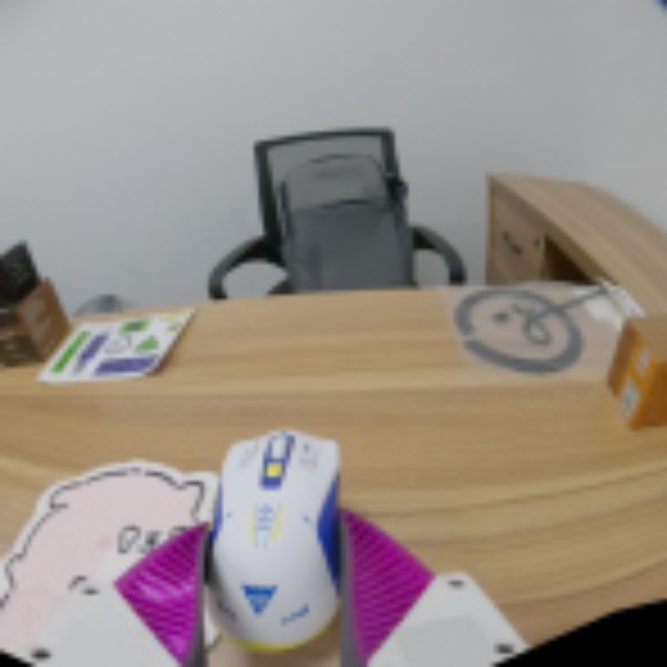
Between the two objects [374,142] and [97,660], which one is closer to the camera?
[97,660]

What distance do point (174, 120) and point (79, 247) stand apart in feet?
2.692

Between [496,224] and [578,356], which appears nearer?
[578,356]

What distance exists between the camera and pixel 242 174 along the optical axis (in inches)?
57.95

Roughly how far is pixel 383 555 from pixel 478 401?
0.805ft

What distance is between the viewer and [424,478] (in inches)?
10.71

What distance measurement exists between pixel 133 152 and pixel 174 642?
1.780m

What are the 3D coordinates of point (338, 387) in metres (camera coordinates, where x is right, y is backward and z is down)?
(0.005, -0.365, 0.050)

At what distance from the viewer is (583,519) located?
0.218 m

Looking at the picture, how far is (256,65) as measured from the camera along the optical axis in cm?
122.7

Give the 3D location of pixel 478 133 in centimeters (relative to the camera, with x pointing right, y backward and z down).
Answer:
(58.4, -130.2, -76.1)

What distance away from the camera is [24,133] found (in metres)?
1.306

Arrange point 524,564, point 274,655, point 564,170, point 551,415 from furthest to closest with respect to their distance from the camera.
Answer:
1. point 564,170
2. point 551,415
3. point 524,564
4. point 274,655

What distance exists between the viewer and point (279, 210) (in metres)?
1.107

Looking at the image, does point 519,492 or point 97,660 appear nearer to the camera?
point 97,660

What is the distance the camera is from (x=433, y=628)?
0.073m

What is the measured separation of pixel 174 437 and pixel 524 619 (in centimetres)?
31.7

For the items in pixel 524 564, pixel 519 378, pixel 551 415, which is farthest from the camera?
pixel 519 378

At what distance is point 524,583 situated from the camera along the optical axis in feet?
0.626

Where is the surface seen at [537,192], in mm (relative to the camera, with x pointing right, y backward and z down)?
(563, -912, -381)

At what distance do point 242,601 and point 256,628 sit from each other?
0.045 feet

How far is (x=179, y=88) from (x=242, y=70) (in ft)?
0.880

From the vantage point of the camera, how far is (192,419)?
0.344m
